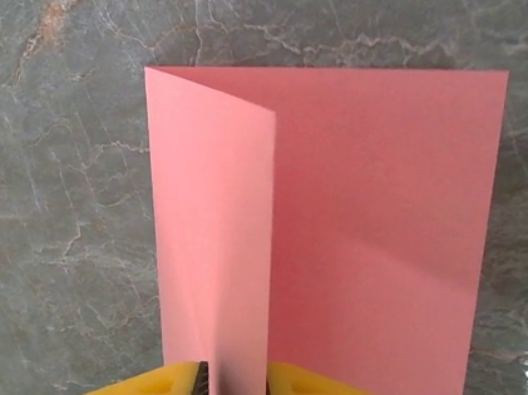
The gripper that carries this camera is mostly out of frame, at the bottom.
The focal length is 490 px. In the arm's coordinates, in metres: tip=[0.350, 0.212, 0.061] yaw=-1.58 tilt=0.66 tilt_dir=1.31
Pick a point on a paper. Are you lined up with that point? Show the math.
Paper: pixel (321, 194)
Spot straight below the gripper: (232, 382)
Error right in the image ≈ 0.000 m
Error up in the image ≈ 0.028 m
Image right, in the arm's axes = (cos(yaw), sin(yaw)) = (cos(-1.58), sin(-1.58)) = (-0.009, -1.000)
Image up, in the arm's axes = (-sin(yaw), cos(yaw)) = (1.000, -0.009)
Move = error right × image right + error up × image up = 0.000 × (-0.009, -1.000) + 0.028 × (1.000, -0.009) = (0.028, 0.000) m
New position = tip + move = (0.350, 0.212) + (0.028, 0.000) = (0.378, 0.212) m
Distance to move = √(0.028² + 0.000²) = 0.028 m
Lined up (within 0.02 m)? 0.028 ≥ 0.02, so no
